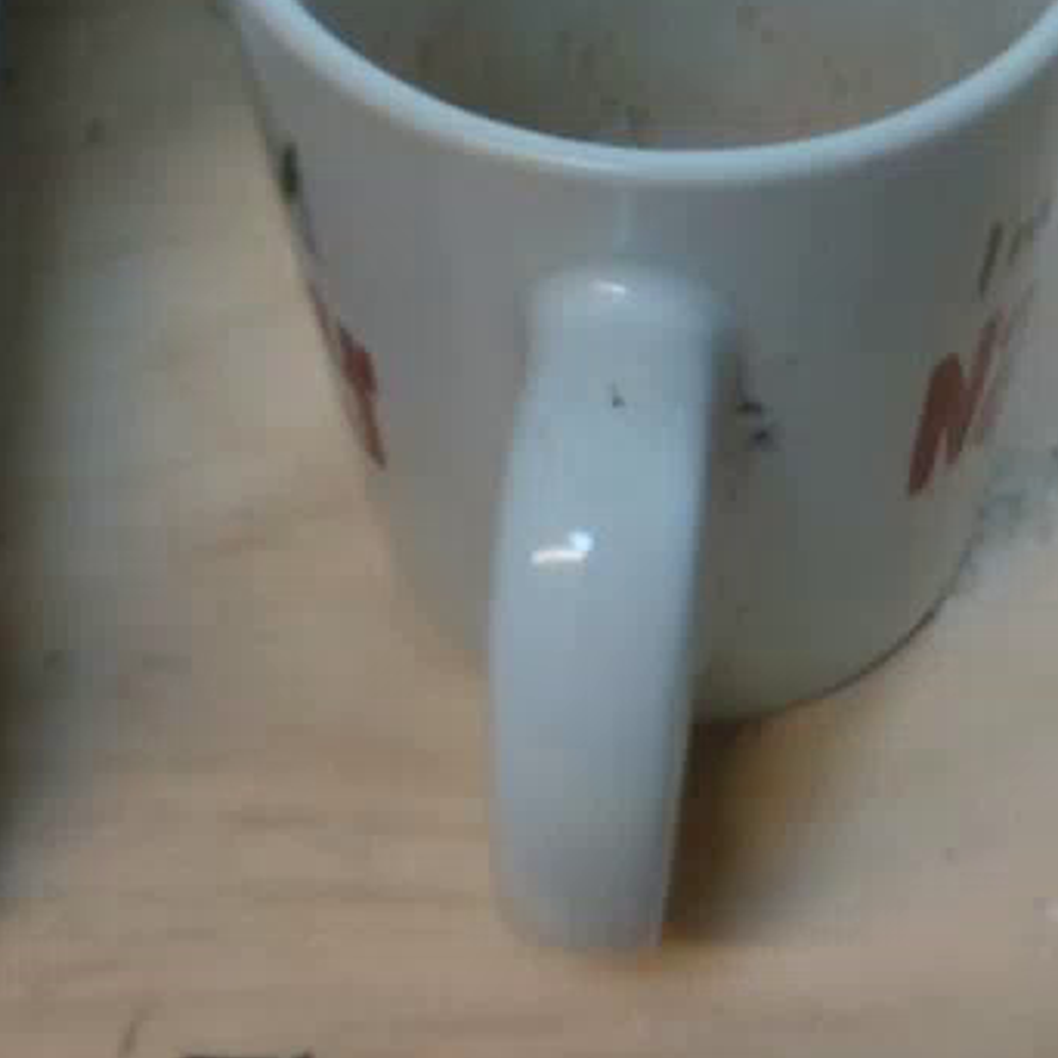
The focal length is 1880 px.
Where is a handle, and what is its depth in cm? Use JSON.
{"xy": [626, 344], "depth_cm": 15.6}
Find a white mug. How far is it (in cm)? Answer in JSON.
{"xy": [669, 236], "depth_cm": 15.4}
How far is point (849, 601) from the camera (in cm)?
21.9
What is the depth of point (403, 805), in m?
0.228
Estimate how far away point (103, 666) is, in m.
0.233
